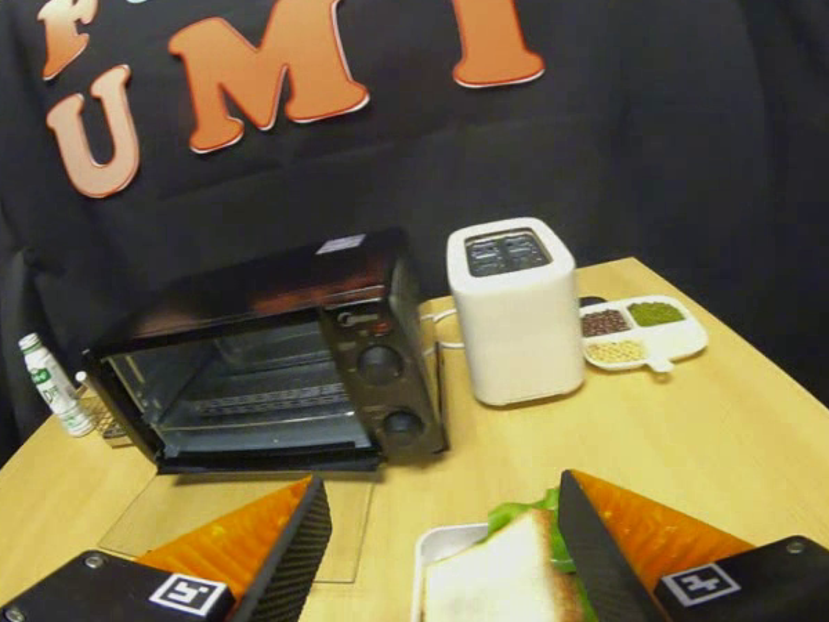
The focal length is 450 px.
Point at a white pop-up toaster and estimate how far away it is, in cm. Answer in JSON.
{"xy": [514, 311], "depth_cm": 39.3}
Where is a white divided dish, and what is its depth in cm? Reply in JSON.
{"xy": [645, 331], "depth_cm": 46.6}
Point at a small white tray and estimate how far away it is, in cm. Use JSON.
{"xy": [448, 542], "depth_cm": 26.3}
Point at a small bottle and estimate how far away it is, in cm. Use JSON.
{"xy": [51, 384], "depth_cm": 46.6}
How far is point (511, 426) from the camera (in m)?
0.410
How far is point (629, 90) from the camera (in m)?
0.648
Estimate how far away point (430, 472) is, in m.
0.379
